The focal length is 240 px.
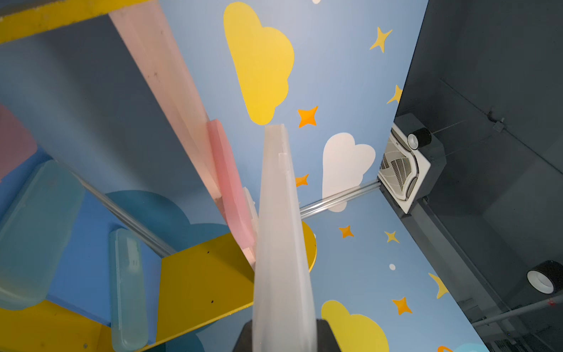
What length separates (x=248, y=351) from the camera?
0.242 feet

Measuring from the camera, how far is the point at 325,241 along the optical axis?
929 mm

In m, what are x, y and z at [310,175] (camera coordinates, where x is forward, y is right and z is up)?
(0.854, 0.106, -0.003)

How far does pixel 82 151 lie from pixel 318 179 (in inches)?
26.43

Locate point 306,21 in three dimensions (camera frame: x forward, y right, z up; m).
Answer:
(0.485, 0.050, 0.282)

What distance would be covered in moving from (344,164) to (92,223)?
72.4cm

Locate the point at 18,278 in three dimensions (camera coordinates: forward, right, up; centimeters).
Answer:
(28.1, -30.2, -11.0)

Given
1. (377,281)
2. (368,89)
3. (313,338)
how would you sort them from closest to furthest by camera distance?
(313,338), (368,89), (377,281)

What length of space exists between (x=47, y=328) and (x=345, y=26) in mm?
790

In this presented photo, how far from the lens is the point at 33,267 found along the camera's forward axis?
11.92 inches

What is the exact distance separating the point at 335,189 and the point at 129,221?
0.71 meters

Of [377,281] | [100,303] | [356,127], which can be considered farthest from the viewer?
[377,281]

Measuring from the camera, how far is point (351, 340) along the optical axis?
2.405ft

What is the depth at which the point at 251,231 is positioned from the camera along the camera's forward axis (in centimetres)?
32.9

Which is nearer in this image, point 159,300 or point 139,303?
point 139,303

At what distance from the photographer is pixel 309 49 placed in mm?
529

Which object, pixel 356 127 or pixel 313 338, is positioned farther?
pixel 356 127

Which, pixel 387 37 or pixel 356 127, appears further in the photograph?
pixel 356 127

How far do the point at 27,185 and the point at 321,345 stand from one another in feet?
1.47

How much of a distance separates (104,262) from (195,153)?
33.4cm

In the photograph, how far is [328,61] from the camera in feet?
1.84

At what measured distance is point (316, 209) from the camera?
3.275 ft

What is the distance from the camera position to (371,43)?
0.56 metres
